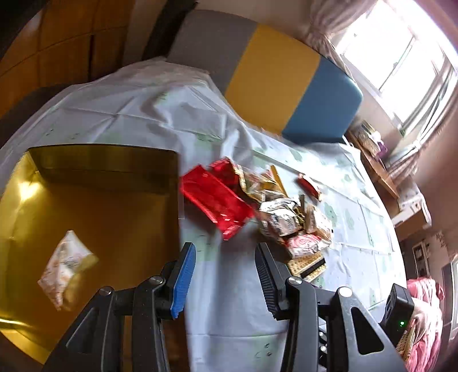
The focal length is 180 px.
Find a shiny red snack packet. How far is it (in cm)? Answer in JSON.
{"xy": [215, 199], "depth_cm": 24.2}
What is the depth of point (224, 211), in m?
0.24
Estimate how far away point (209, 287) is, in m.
0.19
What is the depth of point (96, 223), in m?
0.18
